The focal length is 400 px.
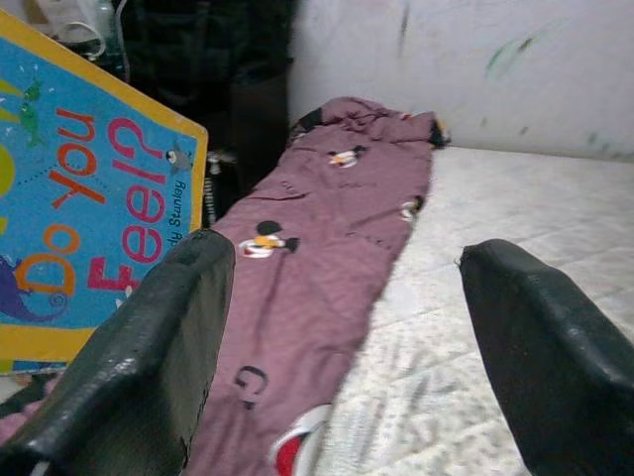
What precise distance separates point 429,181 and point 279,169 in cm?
40.7

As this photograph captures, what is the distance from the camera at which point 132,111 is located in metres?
0.245

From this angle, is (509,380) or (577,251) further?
(577,251)

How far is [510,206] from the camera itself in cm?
96.7

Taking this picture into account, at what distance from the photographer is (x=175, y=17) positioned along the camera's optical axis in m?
1.030

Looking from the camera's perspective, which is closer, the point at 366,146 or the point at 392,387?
the point at 392,387

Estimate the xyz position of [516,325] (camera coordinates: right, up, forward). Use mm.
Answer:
(37, -17, 75)

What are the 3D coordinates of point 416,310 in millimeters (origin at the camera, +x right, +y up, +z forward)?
(166, -130, 674)

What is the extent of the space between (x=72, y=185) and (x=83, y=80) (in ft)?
0.201

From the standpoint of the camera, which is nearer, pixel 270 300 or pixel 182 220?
pixel 182 220

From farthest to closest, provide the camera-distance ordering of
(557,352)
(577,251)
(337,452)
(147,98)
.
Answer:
(577,251) → (337,452) → (147,98) → (557,352)

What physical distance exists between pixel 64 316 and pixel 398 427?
42.7 cm

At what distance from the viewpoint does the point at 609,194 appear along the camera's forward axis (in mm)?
999

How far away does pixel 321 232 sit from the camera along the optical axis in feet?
2.761

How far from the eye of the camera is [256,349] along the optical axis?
22.67 inches

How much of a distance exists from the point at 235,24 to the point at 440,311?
0.848 meters

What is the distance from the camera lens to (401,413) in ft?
1.684

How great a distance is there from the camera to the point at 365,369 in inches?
22.58

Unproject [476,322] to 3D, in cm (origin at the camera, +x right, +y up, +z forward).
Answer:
(3.8, -2.1, 9.6)

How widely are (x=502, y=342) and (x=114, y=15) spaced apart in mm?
1299

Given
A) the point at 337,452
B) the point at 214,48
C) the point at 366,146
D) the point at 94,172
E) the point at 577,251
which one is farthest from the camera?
the point at 366,146

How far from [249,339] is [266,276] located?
0.525ft

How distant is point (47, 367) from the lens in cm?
18.1
